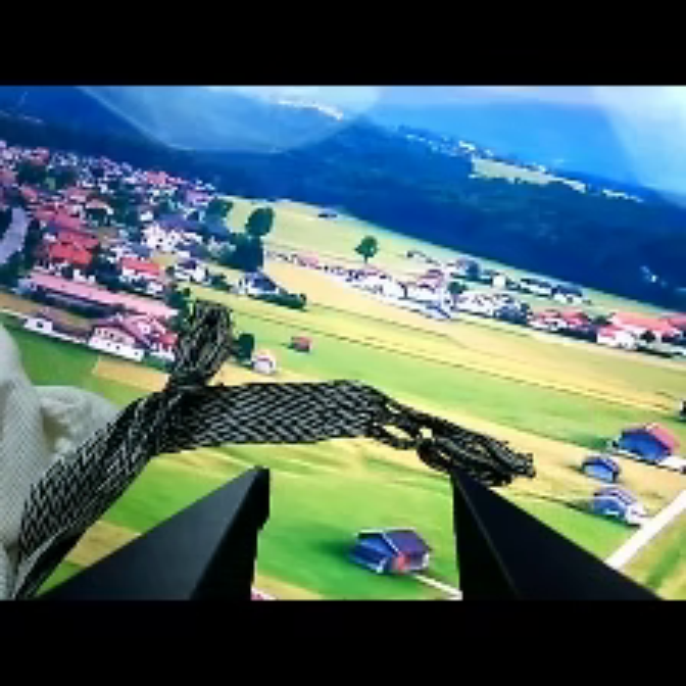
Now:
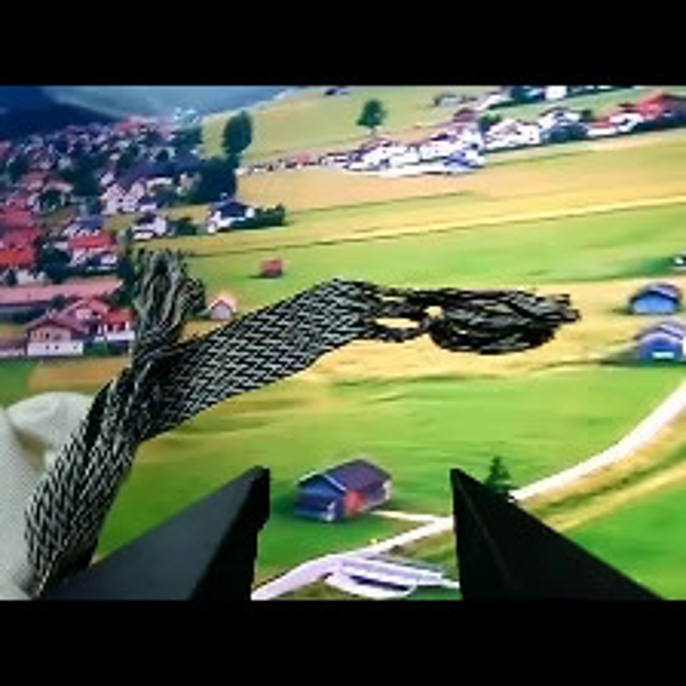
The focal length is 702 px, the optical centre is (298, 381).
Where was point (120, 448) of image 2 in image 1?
[138, 458]
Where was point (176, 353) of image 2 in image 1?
[201, 393]
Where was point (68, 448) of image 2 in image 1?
[90, 443]
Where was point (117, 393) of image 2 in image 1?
[144, 410]
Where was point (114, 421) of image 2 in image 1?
[138, 433]
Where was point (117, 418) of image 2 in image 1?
[141, 431]
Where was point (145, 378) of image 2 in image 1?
[174, 405]
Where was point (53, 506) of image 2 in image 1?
[60, 488]
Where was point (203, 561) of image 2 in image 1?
on the gripper
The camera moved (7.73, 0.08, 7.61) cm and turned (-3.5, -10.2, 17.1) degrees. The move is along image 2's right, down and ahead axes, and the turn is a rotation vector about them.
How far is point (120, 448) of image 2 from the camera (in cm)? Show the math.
In image 1: (138, 458)
Lens distortion: small
Corrected for the turn = (138, 458) rotated by (3.5, 10.2, -17.1) degrees = (287, 438)
Parallax in x = 287 - 120 = 167 px
Pixels from centre = 287 - 298 = -11 px
Depth = (focal length * move right - pixels from centre * move ahead) / parallax = (702 * 7.73 - (-11) * 7.61) / 167 = (5426.46 - (-83.71)) / 167 = 5510.17 / 167 = 33.0 cm
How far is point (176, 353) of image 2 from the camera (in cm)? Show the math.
In image 1: (201, 393)
Lens distortion: small
Corrected for the turn = (201, 393) rotated by (3.5, 10.2, -17.1) degrees = (326, 360)
Parallax in x = 326 - 176 = 150 px
Pixels from centre = 326 - 298 = 28 px
Depth = (focal length * move right - pixels from centre * move ahead) / parallax = (702 * 7.73 - 28 * 7.61) / 150 = (5426.46 - 213.08) / 150 = 5213.38 / 150 = 34.8 cm
